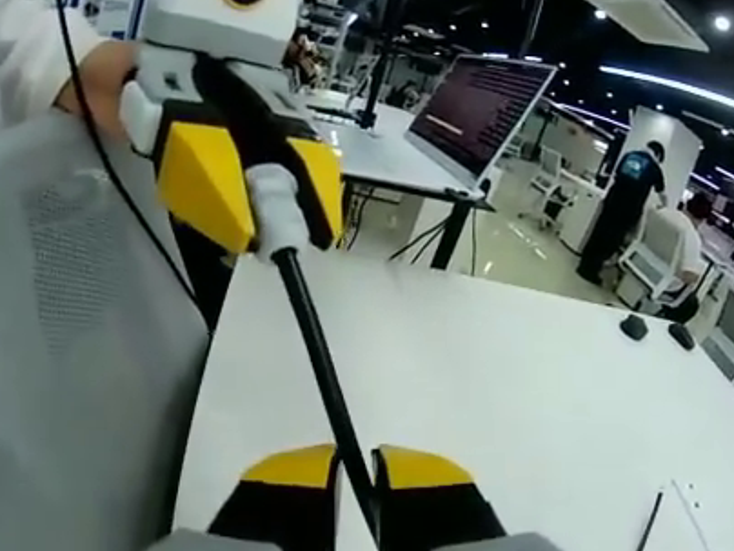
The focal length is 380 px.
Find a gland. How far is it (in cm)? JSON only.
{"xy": [275, 206], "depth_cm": 11.6}
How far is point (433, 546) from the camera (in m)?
0.060
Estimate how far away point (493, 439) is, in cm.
35.6
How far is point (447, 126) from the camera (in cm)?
68.6
